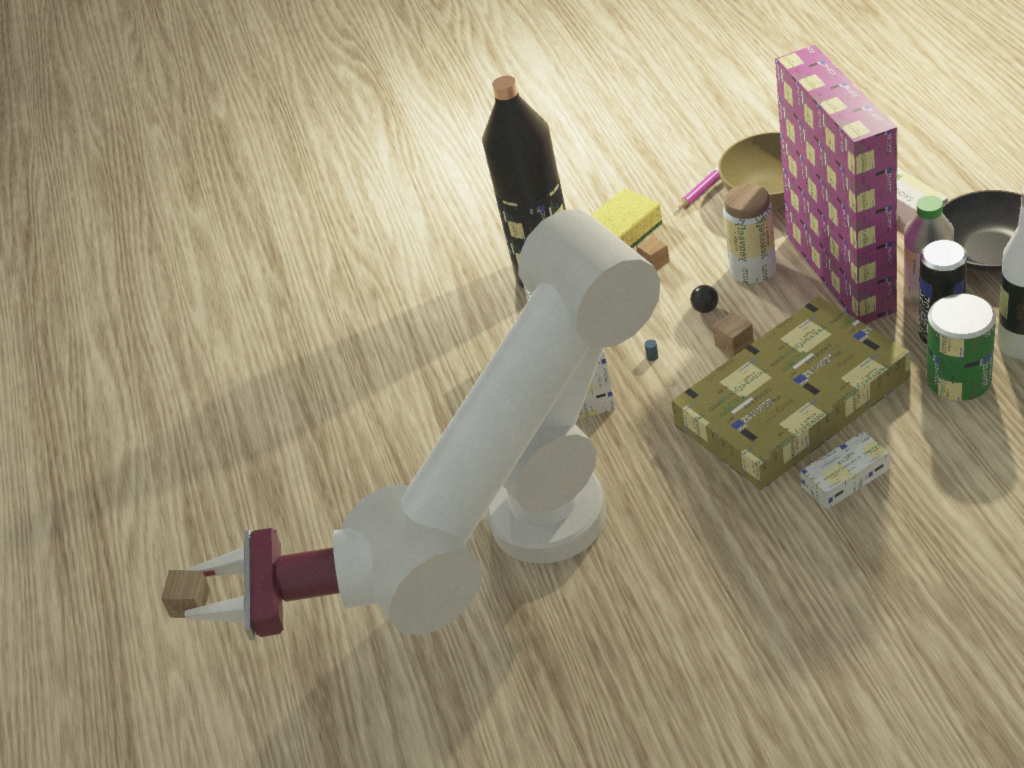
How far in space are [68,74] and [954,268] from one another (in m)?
1.717

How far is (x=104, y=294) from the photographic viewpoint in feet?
7.013

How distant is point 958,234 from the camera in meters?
1.867

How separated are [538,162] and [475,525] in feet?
1.881

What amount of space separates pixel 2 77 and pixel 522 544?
1.631m

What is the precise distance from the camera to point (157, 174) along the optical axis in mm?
2342

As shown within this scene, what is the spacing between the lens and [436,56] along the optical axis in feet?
8.001

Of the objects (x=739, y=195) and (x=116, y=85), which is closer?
(x=739, y=195)

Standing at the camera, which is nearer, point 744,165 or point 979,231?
point 979,231

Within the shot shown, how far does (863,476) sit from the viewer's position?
160.1 cm

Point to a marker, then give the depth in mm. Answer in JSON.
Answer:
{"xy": [699, 189], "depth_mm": 2027}

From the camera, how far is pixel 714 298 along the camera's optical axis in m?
1.841

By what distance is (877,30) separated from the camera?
2246 mm

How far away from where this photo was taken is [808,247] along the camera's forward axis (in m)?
1.869

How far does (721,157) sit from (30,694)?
3.745ft

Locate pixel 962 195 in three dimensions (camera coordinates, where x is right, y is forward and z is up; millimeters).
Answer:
(592, 1872, 248)

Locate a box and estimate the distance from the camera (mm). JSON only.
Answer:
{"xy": [839, 182], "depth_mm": 1681}

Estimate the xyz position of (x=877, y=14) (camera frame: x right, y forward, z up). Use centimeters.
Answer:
(58.4, 227.8, 59.0)

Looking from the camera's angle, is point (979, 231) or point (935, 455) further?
point (979, 231)
